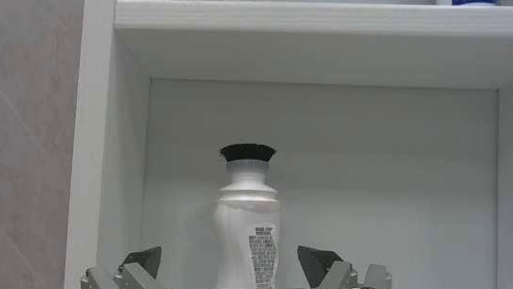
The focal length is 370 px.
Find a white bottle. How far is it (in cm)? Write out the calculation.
Position in the image: (246, 214)
Edge pixels: (215, 216), (278, 216)
Size in pixels = 278 - 215 = 63 px
True size ≈ 3.6 cm
Distance = focal length · true size / size in pixels = 370 · 3.6 / 63 = 21.1 cm
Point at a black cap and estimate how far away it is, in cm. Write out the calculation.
Position in the image: (232, 152)
Edge pixels: (219, 152), (275, 152)
Size in pixels = 275 - 219 = 56 px
True size ≈ 3.3 cm
Distance = focal length · true size / size in pixels = 370 · 3.3 / 56 = 21.8 cm
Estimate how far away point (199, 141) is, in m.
0.285
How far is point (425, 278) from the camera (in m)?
0.270
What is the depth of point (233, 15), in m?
0.193
